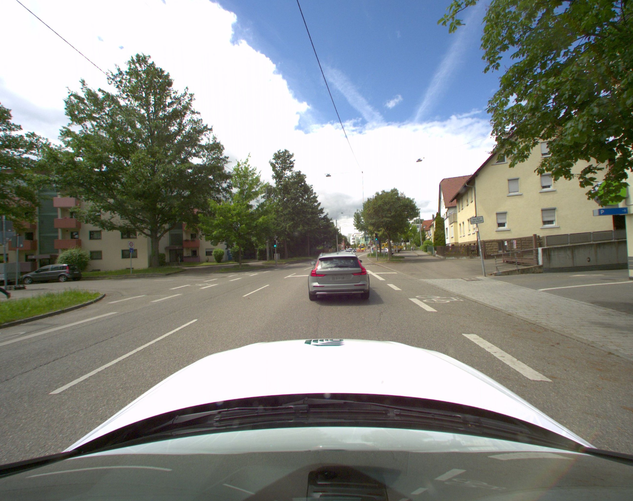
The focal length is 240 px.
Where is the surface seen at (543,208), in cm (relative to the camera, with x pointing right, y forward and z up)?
(1923, 2048, 343)

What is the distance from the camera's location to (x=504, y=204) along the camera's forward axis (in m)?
21.5

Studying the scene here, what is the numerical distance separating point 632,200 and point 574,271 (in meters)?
4.53

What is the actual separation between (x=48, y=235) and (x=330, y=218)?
42618 mm

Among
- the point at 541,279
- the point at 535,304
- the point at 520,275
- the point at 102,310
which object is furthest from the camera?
the point at 520,275

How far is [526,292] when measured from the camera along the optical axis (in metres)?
7.65

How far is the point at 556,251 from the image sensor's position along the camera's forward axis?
12.2 m

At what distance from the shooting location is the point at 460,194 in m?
29.3

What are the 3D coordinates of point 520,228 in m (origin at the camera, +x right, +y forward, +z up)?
(17.75, 21.09, 1.80)

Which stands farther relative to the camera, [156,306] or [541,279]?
[541,279]

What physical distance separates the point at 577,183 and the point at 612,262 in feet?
43.7

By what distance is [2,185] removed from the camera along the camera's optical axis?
2442cm

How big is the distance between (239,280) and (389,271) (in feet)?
31.5

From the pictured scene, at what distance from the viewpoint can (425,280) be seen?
10971 mm

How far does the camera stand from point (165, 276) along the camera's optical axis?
20.5m

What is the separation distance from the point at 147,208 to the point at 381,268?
76.8 feet

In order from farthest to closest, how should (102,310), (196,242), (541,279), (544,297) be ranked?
(196,242) → (541,279) → (102,310) → (544,297)

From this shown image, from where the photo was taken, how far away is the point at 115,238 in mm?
32554

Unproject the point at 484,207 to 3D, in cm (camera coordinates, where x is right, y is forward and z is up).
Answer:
(1522, 2201, 380)

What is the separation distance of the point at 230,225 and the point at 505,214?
26.4 meters

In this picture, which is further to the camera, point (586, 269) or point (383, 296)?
point (586, 269)

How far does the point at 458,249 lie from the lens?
77.1ft

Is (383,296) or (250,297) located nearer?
(383,296)
